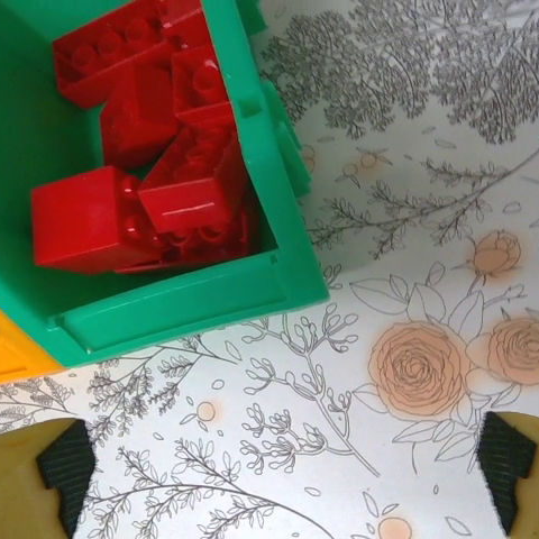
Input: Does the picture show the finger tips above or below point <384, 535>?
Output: Above.
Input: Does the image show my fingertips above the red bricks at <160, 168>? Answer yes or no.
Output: No.
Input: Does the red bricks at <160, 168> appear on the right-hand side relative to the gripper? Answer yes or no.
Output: No.
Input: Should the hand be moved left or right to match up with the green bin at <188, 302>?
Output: left
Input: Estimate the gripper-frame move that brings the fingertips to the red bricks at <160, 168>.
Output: Left 4.8 cm, up 3.5 cm, forward 10.3 cm.
